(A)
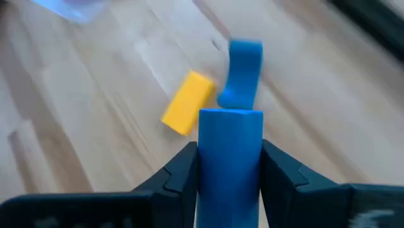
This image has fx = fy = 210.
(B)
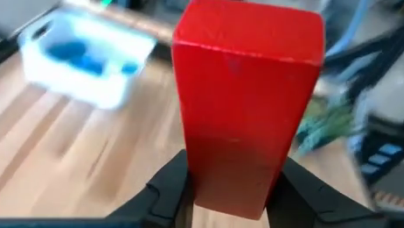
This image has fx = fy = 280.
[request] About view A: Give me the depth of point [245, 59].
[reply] 193 mm
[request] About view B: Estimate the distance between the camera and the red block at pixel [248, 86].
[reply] 50 mm
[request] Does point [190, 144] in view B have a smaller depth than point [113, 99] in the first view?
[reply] Yes
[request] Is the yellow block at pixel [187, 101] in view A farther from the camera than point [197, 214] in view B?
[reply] No
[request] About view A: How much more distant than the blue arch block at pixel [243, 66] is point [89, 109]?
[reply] 57 mm
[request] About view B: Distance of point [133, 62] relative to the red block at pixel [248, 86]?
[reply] 559 mm
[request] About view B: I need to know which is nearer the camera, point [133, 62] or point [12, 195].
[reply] Point [12, 195]
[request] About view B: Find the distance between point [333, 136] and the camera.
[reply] 553 mm
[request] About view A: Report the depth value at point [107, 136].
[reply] 242 mm
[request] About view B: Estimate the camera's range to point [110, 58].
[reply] 591 mm
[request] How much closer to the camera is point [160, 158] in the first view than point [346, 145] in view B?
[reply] 449 mm
